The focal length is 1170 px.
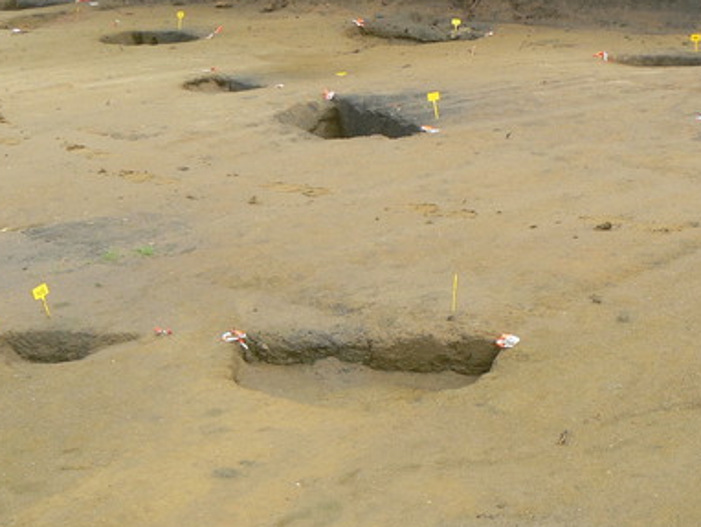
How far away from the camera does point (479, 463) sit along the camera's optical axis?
3.52 m

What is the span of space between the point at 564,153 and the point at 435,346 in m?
2.58

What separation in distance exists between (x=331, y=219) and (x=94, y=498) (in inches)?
101

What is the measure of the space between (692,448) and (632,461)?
7.9 inches

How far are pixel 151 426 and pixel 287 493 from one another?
677 mm

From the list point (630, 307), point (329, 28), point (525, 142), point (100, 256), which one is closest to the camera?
point (630, 307)

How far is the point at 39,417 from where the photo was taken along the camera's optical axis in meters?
4.06

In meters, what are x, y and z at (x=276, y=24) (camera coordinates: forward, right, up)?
(11.94, -0.75, 2.40)

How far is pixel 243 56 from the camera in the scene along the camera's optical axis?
10411mm

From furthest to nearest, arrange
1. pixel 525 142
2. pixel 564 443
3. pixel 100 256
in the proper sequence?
pixel 525 142, pixel 100 256, pixel 564 443

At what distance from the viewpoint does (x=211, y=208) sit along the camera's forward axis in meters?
6.20

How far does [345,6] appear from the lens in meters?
12.4

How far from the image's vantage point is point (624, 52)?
381 inches

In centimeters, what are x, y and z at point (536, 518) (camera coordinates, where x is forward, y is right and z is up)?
(319, 52, -71)

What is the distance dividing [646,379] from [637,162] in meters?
2.62

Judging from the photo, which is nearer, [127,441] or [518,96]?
[127,441]

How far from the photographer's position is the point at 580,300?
15.1 feet

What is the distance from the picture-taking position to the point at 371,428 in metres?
3.82

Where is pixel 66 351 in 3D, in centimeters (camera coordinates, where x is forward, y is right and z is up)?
(470, -113, -35)

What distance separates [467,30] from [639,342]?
23.6 feet

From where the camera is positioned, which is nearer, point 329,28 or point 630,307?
point 630,307

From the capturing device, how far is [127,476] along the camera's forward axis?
3623mm

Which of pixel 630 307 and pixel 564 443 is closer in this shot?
pixel 564 443
